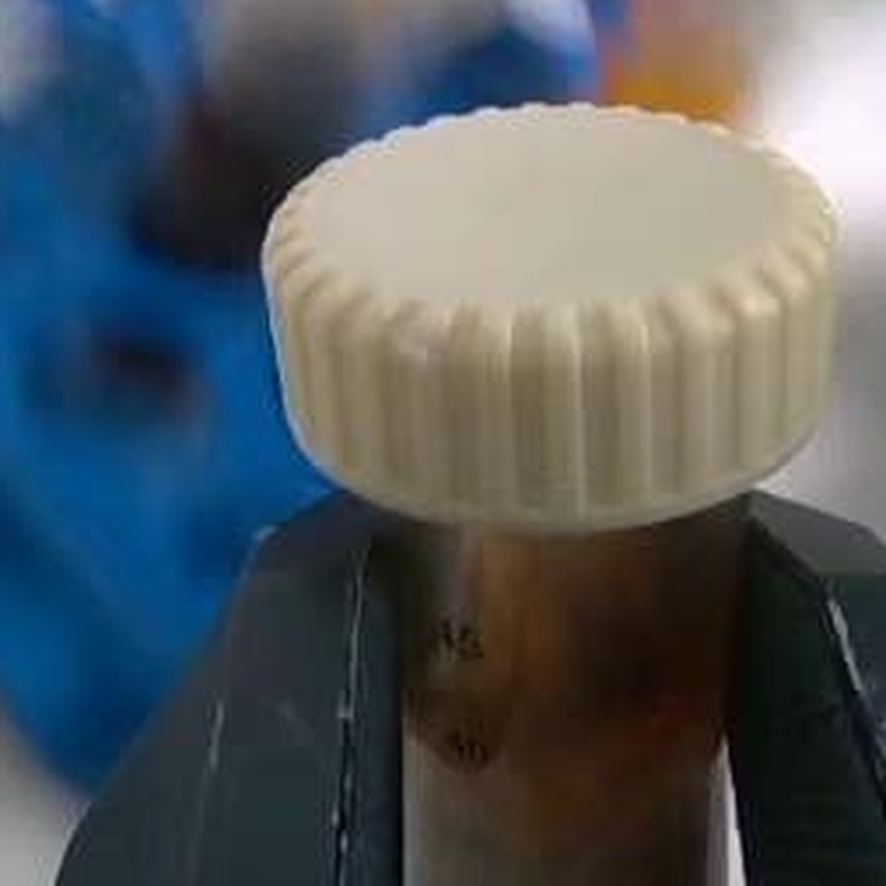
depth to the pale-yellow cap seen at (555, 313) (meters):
0.070
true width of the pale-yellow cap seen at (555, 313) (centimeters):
3.0
